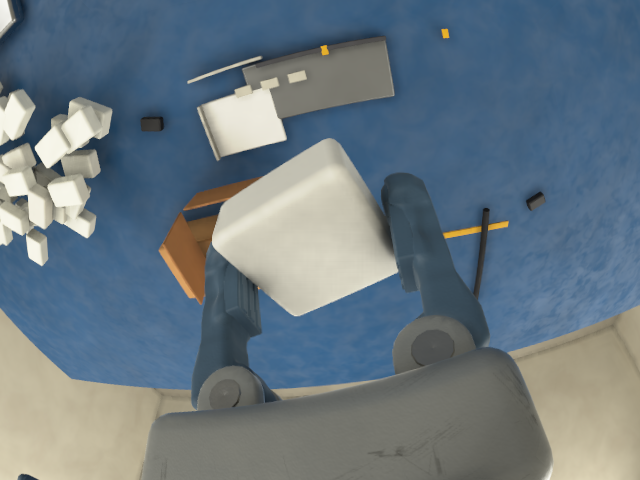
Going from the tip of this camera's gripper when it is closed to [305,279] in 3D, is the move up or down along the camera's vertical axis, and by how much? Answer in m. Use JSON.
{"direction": "down", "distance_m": 0.019}

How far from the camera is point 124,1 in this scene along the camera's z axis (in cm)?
28.2

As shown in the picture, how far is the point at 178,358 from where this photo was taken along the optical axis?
0.761 meters

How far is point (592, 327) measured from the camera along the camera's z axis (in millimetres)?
2036

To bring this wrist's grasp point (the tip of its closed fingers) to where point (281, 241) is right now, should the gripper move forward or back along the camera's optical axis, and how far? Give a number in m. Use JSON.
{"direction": "back", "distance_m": 0.025}

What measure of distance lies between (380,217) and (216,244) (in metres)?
0.054

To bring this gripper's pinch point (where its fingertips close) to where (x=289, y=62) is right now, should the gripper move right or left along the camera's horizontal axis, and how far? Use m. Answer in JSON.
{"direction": "left", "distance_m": 0.035}

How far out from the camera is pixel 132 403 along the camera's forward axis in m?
2.265

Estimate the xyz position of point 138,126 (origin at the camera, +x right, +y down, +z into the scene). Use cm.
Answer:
(-26.6, -16.6, 39.5)

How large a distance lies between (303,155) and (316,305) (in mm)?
56

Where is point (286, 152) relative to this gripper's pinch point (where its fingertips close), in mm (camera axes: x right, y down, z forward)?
(-44, -115, 302)

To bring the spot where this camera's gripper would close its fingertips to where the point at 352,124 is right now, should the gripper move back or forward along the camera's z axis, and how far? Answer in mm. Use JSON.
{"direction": "forward", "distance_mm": 277}

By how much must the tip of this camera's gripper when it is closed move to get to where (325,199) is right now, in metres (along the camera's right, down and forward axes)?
(0.003, -0.006, -0.034)

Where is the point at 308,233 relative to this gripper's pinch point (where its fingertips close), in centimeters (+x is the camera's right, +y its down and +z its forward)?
(-0.2, 0.3, -2.7)

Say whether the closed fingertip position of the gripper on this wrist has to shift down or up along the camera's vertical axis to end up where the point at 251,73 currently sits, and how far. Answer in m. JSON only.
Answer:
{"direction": "up", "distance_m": 0.201}

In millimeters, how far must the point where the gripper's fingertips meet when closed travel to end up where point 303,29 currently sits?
320

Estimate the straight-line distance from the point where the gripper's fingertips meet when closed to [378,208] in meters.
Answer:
0.026

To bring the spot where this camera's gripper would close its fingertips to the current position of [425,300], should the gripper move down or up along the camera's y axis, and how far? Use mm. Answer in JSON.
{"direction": "down", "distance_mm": 20}

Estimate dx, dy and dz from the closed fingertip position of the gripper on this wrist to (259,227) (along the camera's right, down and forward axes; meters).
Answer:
(-0.016, 0.001, -0.029)

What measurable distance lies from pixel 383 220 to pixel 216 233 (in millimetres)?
56
